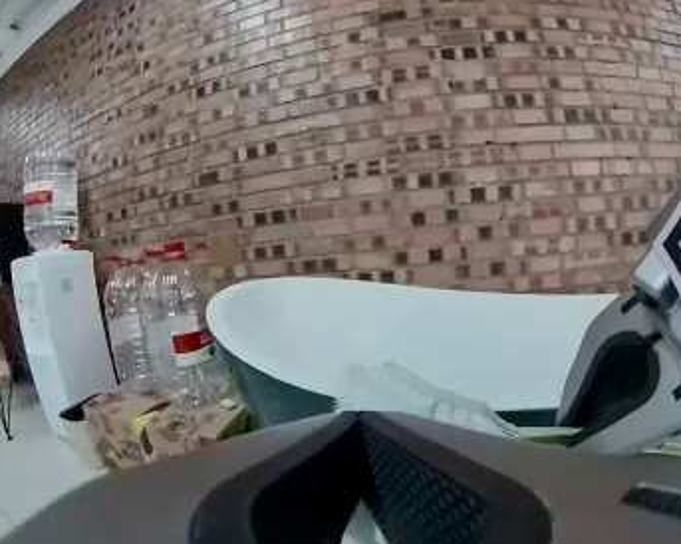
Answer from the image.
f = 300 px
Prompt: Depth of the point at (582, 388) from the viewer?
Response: Roughly 16.4 centimetres.

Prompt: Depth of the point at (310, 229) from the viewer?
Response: Roughly 101.3 centimetres.

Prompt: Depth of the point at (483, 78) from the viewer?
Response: Roughly 81.9 centimetres.

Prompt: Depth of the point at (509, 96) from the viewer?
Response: Roughly 81.0 centimetres.

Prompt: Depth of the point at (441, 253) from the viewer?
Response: Roughly 93.1 centimetres.

